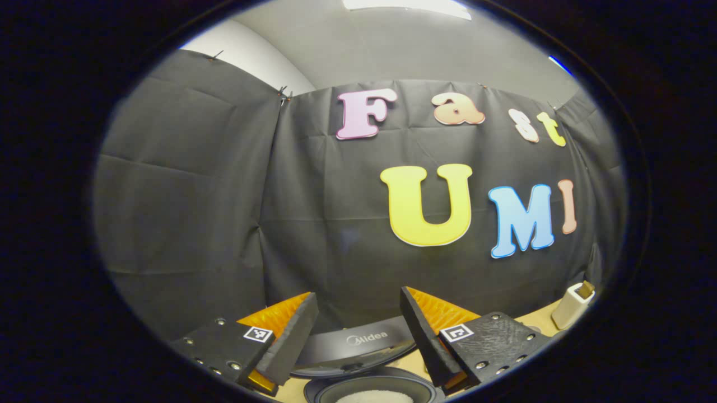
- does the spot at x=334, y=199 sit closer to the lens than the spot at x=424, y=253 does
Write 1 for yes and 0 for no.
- 0
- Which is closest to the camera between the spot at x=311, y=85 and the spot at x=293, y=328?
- The spot at x=293, y=328.
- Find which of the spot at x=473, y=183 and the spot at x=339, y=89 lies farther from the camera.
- The spot at x=339, y=89.
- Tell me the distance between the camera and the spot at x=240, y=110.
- 64.6 centimeters.
